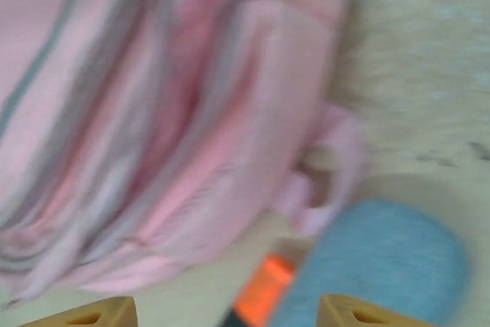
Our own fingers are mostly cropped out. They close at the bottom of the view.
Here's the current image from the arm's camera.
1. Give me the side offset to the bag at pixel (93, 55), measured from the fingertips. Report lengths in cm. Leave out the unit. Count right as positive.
-6.8
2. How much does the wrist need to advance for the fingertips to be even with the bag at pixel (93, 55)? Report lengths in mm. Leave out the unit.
156
